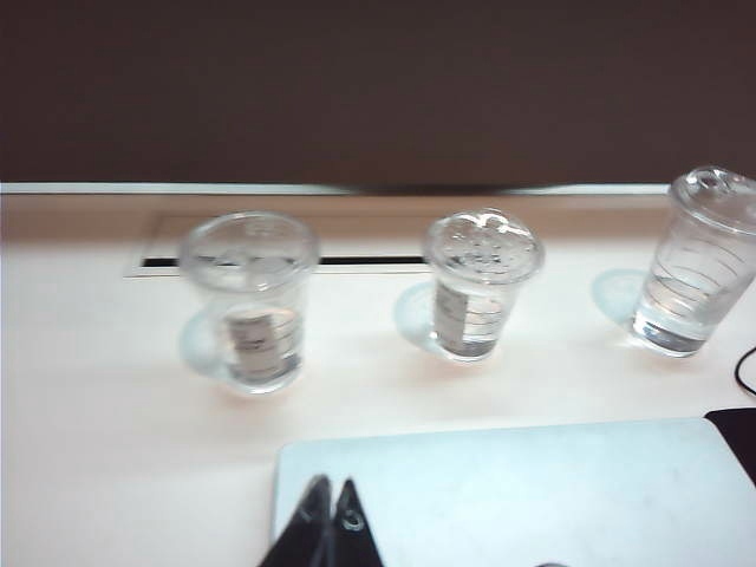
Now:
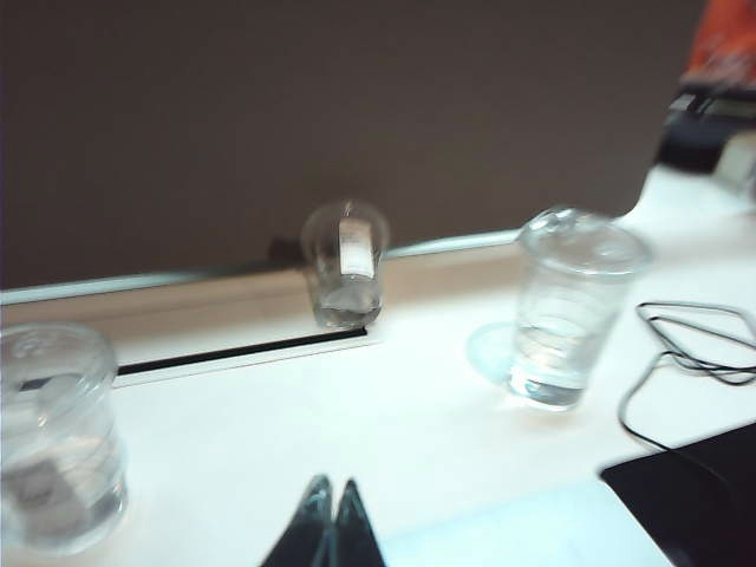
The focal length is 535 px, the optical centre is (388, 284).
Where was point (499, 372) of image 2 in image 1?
[621, 314]
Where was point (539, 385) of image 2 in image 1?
[659, 331]
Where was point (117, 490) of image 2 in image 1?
[299, 353]
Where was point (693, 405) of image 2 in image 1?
out of view
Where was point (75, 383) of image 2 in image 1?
[288, 264]
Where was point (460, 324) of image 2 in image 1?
[588, 266]
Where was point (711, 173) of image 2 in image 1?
out of view
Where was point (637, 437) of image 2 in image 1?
[749, 392]
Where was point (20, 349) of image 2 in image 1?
[251, 229]
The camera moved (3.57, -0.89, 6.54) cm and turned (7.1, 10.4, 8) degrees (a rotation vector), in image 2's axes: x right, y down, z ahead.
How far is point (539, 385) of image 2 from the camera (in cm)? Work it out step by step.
In image 1: (659, 331)
Lens distortion: small
Without the rotation = (659, 331) rotated by (-7.1, -10.4, -8) degrees = (557, 363)
Parallax in y = 363 - 385 = -22 px
Pixels from centre = 363 - 284 = 79 px
Depth = (focal length × move down - pixels from centre × move ahead) / parallax = (535 × (-0.89) - 79 × 6.54) / (-22) = (-476.15 - 516.66) / (-22) = -992.81 / (-22) = 45.1 cm
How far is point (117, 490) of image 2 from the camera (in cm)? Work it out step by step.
In image 1: (299, 353)
Lens distortion: small
Without the rotation = (299, 353) rotated by (-7.1, -10.4, -8) degrees = (208, 447)
Parallax in x = 208 - 117 = 91 px
Pixels from centre = 208 - 388 = -180 px
Depth = (focal length × move right - pixels from centre × move ahead) / parallax = (535 × 3.57 - (-180) × 6.54) / 91 = (1909.95 - (-1177.2)) / 91 = 3087.15 / 91 = 33.9 cm
